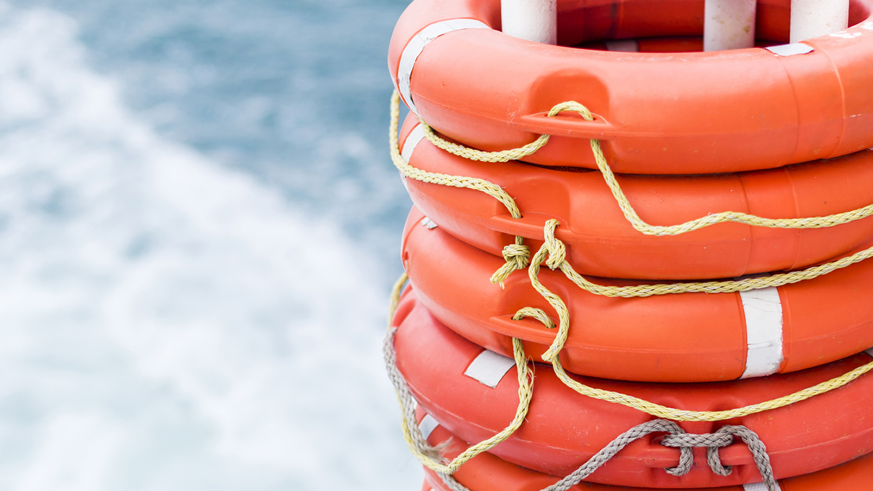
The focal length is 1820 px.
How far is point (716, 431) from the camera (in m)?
2.33
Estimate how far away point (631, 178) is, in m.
2.26
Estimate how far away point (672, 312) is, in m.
2.27
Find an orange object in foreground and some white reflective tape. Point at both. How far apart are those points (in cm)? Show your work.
Orange object in foreground: at (675, 89), depth ≈ 219.2 cm
White reflective tape: at (422, 45), depth ≈ 239.5 cm
Gap in the image plane ≈ 32.2 cm
Depth gap = 239.5 − 219.2 = 20.3 cm
Distance = √(gap in the image plane² + depth gap²) = √(32.2² + 20.3²) = 38.1 cm
